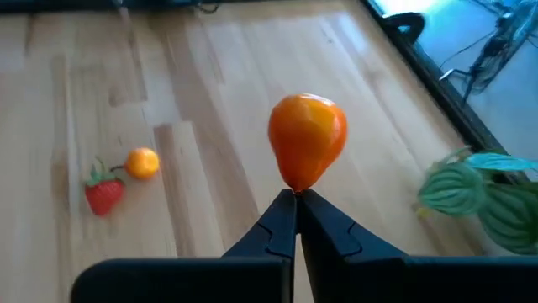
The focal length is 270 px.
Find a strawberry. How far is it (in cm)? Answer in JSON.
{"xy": [104, 195], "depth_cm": 25.0}
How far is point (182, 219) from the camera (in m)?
0.275
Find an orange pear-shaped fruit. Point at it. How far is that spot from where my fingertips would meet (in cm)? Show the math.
Where the fingertips would meet: at (300, 197), depth: about 10.9 cm
Orange pear-shaped fruit: at (307, 139), depth: about 9.7 cm
Ahead = object depth - fingertip depth = 9.7 - 10.9 = -1.2 cm
Right of the fingertips: about 0.1 cm
Down from the fingertips: about -2.3 cm
Total distance = sqrt(ahead^2 + right^2 + down^2) = sqrt((-1.2)^2 + 0.1^2 + (-2.3)^2) = 2.6 cm
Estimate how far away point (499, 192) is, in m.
0.267
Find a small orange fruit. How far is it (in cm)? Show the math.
Pixel: (142, 162)
Edges: (142, 147), (142, 179)
Size in the image = 179 - 147 = 32 px
Actual size: about 3.3 cm
Distance from the camera = focal length * actual size / size in the image = 270 * 3.3 / 32 = 27.8 cm
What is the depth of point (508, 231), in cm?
25.8
